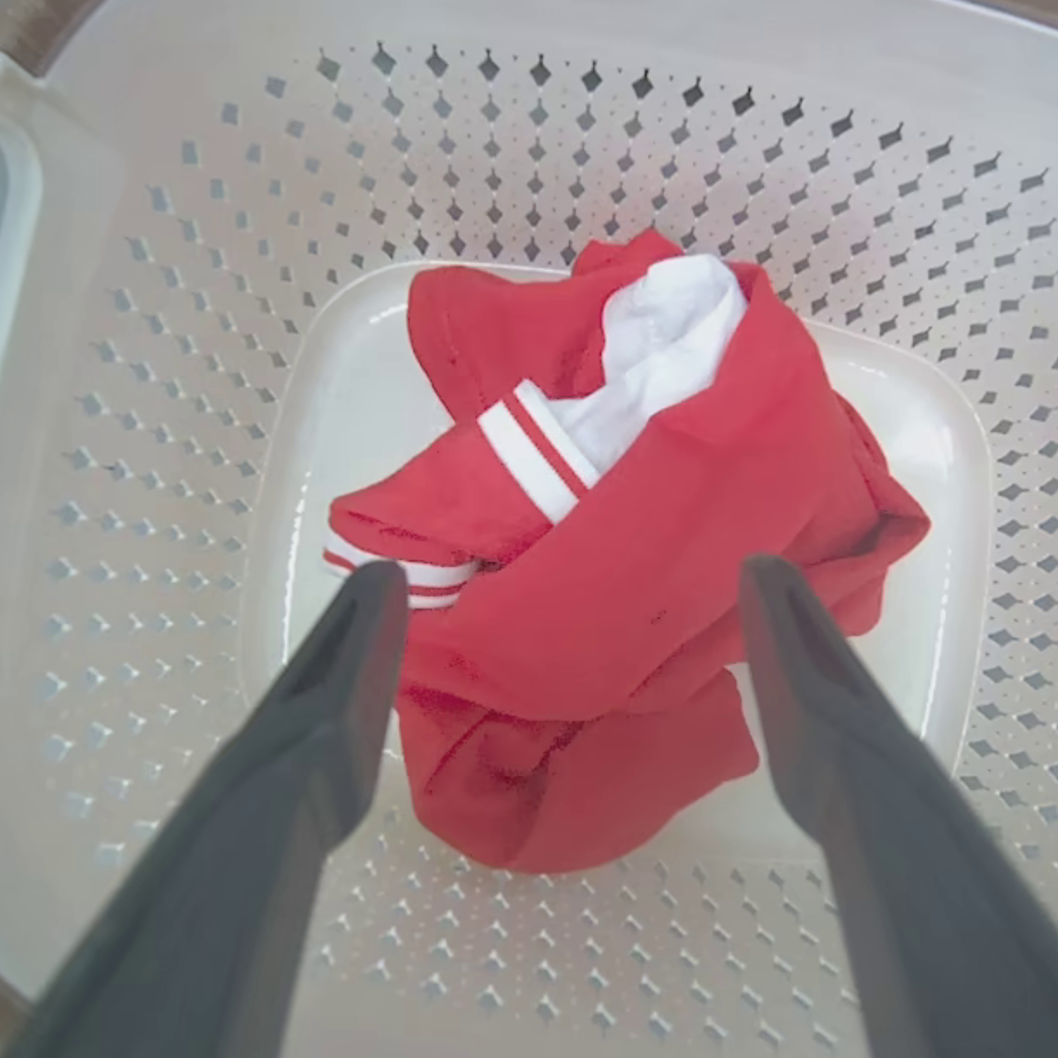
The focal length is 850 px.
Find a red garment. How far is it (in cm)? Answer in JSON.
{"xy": [571, 713], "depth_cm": 23.6}
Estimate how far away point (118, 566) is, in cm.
20.9
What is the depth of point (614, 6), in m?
0.193
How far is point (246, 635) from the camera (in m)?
0.269
